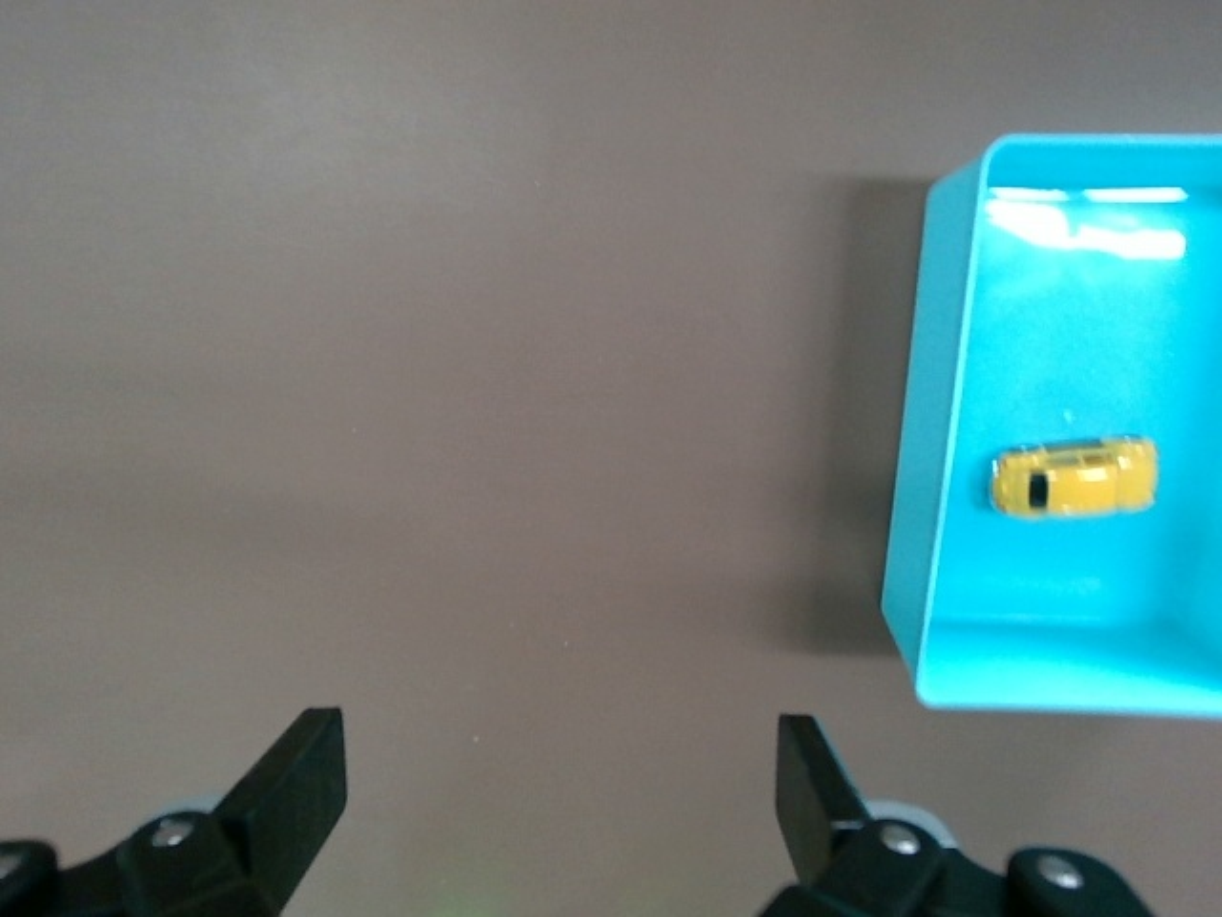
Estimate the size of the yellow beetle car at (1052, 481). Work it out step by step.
Physical size: about 10.3 cm
Endpoints: (991, 489), (1156, 470)
Apparent size = sqrt((1156 - 991)^2 + (489 - 470)^2) = 166 px
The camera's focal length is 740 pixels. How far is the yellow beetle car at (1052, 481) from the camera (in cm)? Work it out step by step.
Depth = focal length * physical size / apparent size = 740 * 10.3 / 166 = 45.9 cm
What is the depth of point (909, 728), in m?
0.556
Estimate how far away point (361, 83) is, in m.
0.465
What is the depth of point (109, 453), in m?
0.532
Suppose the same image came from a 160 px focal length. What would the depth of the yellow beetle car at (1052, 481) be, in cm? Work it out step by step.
Depth = focal length * physical size / apparent size = 160 * 10.3 / 166 = 9.9 cm
